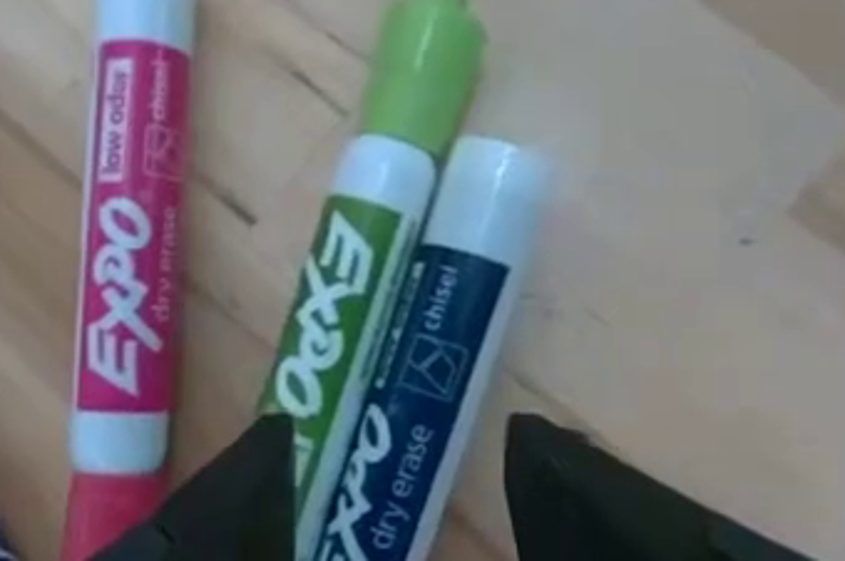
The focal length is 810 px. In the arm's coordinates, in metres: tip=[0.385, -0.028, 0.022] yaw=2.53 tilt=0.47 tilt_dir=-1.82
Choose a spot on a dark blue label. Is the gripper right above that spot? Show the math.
Dark blue label: pixel (446, 311)
Spot straight below the gripper: (410, 429)
Offset right in the image ≈ 0.005 m
Offset up in the image ≈ 0.018 m
Image right, in the arm's axes = (cos(yaw), sin(yaw)) = (cos(2.53), sin(2.53)) = (-0.819, 0.574)
Image up, in the arm's axes = (-sin(yaw), cos(yaw)) = (-0.574, -0.819)
Move = offset right × image right + offset up × image up = 0.005 × (-0.819, 0.574) + 0.018 × (-0.574, -0.819) = (-0.014, -0.012) m
Goal = tip + move = (0.385, -0.028) + (-0.014, -0.012) = (0.371, -0.040) m
Distance to move = √((-0.014)² + (-0.012)²) = 0.018 m
Lined up (within 0.02 m)? 0.018 < 0.02, so yes
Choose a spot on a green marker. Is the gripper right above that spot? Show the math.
Green marker: pixel (433, 35)
Spot straight below the gripper: (410, 429)
Offset right in the image ≈ 0.003 m
Offset up in the image ≈ 0.065 m
Image right, in the arm's axes = (cos(yaw), sin(yaw)) = (cos(2.53), sin(2.53)) = (-0.819, 0.574)
Image up, in the arm's axes = (-sin(yaw), cos(yaw)) = (-0.574, -0.819)
Move = offset right × image right + offset up × image up = 0.003 × (-0.819, 0.574) + 0.065 × (-0.574, -0.819) = (-0.040, -0.052) m
Goal = tip + move = (0.385, -0.028) + (-0.040, -0.052) = (0.345, -0.080) m
Distance to move = √((-0.040)² + (-0.052)²) = 0.066 m
Lined up (within 0.02 m)? 0.066 ≥ 0.02, so no
